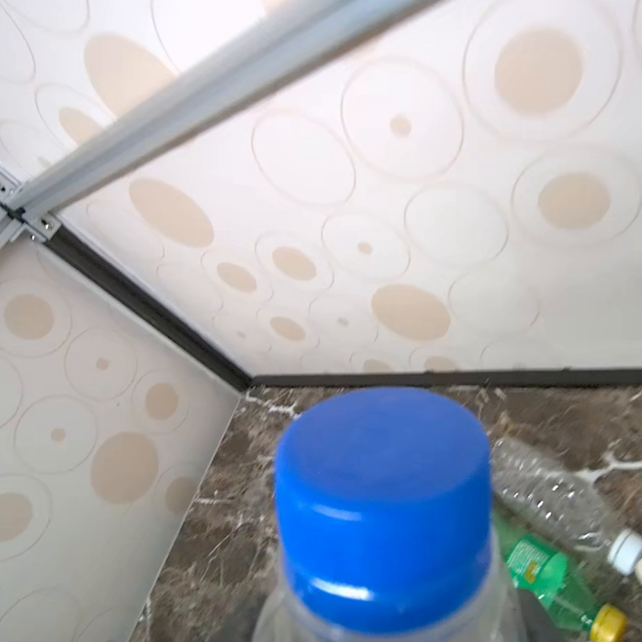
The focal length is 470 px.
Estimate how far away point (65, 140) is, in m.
0.517
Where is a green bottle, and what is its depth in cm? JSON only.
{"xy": [544, 574], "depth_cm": 39.2}
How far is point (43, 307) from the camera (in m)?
0.660
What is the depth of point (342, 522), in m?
0.065
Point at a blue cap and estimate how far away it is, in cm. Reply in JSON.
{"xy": [410, 493], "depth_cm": 6.6}
